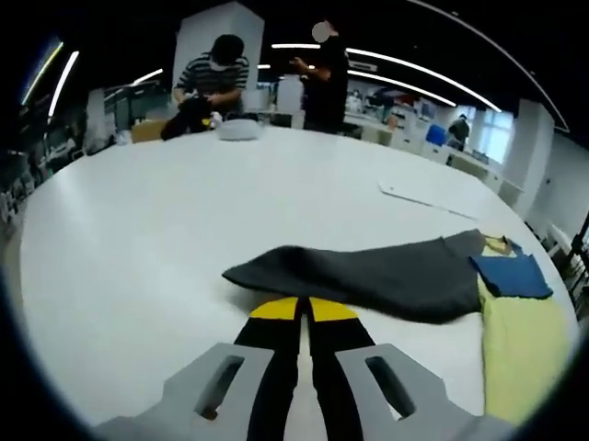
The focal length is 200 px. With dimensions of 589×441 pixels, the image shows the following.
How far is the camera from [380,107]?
429.7cm

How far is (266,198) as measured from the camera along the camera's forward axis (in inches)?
12.41

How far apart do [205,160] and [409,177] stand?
0.57m

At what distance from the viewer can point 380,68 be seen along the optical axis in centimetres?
373.7

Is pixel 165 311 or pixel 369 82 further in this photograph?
pixel 369 82

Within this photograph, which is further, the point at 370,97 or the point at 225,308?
the point at 370,97

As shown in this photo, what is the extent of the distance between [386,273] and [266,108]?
2.70 m

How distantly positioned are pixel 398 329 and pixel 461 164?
3411 millimetres

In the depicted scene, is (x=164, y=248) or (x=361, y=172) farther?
(x=361, y=172)

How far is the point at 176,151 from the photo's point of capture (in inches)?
20.86

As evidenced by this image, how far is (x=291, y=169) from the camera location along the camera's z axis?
43.8 cm

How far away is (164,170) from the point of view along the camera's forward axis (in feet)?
1.28

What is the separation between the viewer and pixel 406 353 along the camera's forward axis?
127 millimetres

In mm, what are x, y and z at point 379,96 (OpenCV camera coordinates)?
(2059, -3196, 4210)

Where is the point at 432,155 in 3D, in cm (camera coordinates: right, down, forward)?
(154.5, -72.5, 187.4)

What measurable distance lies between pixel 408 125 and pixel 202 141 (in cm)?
225.3

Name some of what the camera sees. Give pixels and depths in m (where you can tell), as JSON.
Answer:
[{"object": "dark grey sleeve", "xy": [369, 276], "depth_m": 0.187}, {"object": "person", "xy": [213, 72]}]

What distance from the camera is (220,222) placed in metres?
0.25
